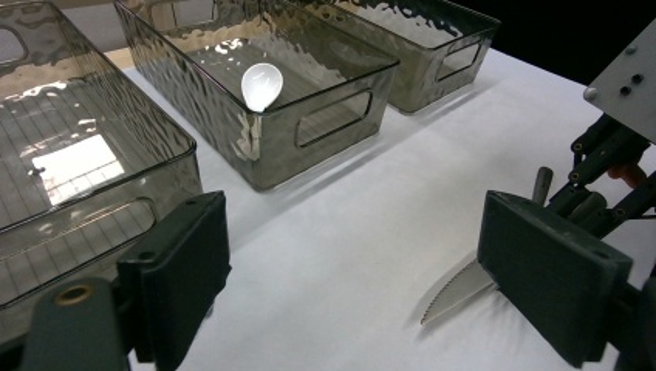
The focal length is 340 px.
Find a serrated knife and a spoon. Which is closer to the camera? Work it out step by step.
Serrated knife: at (472, 280), depth ≈ 22.1 cm
Spoon: at (263, 76), depth ≈ 35.4 cm
Depths: 22.1 < 35.4
Closer: serrated knife
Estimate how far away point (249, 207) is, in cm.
26.0
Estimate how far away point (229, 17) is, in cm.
43.2
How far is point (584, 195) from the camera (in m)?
0.240
